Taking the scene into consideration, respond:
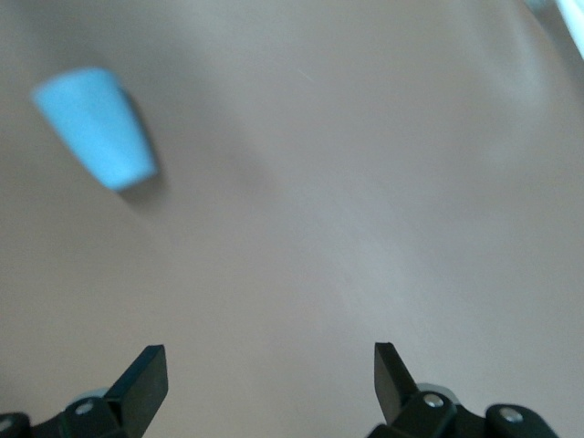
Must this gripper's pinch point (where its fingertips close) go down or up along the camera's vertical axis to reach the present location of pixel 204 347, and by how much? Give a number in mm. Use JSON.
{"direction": "down", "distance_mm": 101}

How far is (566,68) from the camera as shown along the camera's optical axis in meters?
0.400

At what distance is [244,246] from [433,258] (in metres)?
0.234

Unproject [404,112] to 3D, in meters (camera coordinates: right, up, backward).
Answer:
(0.127, 0.124, -0.404)

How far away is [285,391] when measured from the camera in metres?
0.460

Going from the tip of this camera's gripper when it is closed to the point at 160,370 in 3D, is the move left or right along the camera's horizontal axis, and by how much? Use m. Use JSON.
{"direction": "left", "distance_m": 0.044}

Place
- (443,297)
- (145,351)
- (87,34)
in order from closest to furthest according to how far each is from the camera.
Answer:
(145,351)
(87,34)
(443,297)

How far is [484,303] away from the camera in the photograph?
446 mm

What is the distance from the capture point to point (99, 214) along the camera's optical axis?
0.415 meters

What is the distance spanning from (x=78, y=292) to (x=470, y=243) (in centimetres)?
48.6

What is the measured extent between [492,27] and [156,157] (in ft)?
1.331

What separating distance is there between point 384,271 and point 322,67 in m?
0.251

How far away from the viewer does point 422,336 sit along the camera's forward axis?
17.78 inches

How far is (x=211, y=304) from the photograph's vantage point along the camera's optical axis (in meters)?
0.438

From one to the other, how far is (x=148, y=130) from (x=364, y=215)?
26.9cm

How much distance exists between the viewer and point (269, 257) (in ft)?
1.409

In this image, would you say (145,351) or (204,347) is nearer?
(145,351)

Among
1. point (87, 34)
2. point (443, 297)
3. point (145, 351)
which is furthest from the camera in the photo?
point (443, 297)

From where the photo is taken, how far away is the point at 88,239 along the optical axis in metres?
0.420

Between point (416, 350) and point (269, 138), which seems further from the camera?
point (416, 350)

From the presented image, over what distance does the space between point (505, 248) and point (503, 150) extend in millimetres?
121

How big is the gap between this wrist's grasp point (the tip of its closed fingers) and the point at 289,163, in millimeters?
277

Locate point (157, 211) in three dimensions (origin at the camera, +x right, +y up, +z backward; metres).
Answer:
(-0.162, 0.011, -0.417)

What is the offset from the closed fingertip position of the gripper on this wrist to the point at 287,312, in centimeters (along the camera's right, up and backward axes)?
(0.3, -5.5, -27.8)

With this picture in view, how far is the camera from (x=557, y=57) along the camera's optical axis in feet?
1.305

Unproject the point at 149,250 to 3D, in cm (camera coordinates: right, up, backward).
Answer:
(-17.5, -3.6, -42.4)
